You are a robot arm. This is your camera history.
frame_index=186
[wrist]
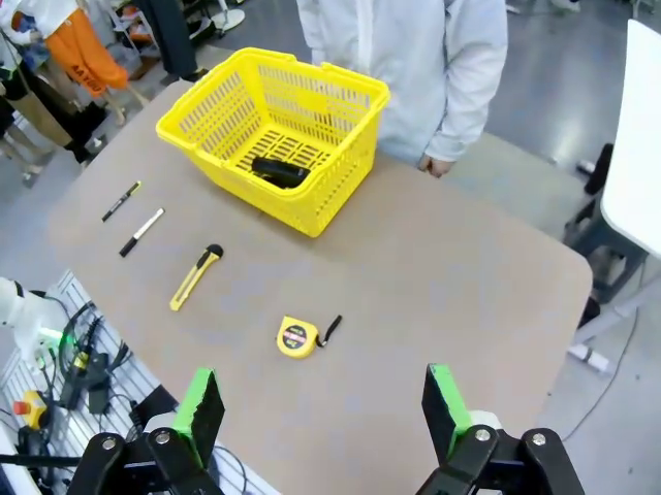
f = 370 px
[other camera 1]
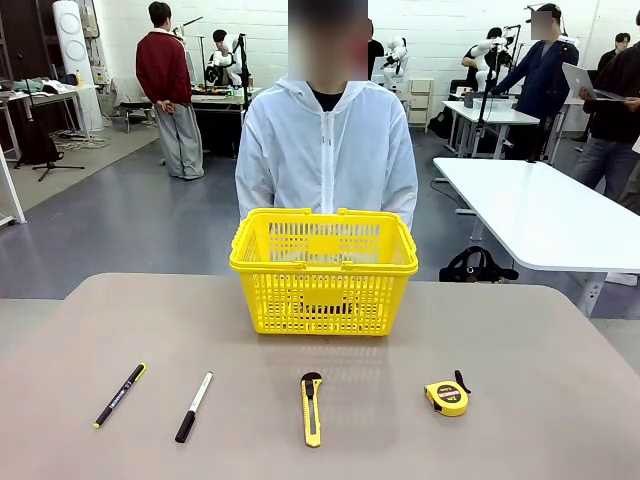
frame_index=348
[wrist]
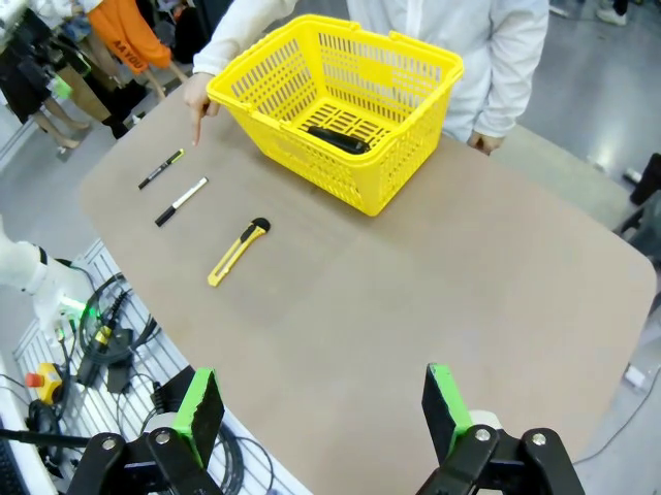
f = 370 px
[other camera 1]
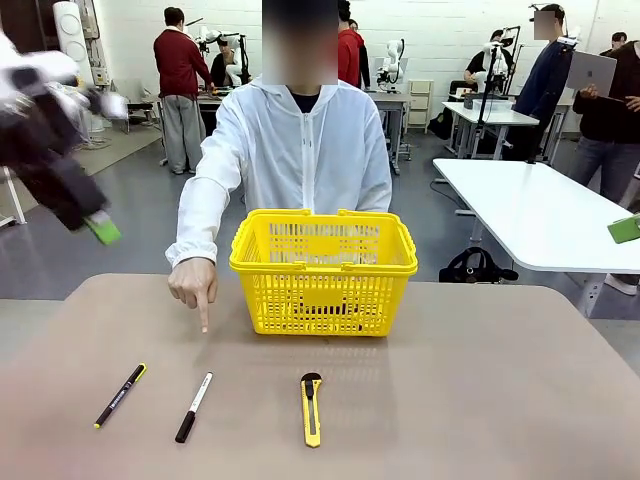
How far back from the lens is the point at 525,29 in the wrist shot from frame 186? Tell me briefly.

Around 229.4 cm.

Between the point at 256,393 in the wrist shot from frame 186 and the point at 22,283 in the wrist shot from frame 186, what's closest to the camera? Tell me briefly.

That's the point at 256,393 in the wrist shot from frame 186.

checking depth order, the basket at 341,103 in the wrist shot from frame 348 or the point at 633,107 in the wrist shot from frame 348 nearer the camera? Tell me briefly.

Should be the basket at 341,103 in the wrist shot from frame 348.

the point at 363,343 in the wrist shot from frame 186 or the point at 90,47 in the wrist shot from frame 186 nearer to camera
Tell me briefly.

Closer: the point at 363,343 in the wrist shot from frame 186

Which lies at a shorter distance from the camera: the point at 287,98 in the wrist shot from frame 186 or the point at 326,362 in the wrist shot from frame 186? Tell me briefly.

The point at 326,362 in the wrist shot from frame 186, it seems.

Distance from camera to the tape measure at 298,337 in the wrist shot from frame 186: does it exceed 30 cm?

yes

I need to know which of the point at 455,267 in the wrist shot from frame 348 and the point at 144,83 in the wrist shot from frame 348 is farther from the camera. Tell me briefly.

The point at 144,83 in the wrist shot from frame 348, by depth.

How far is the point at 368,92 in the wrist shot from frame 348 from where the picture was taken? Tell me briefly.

It's roughly 65.3 cm from the lens.

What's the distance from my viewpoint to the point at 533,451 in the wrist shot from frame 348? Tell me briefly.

The camera is 7.6 cm from the point at 533,451 in the wrist shot from frame 348.

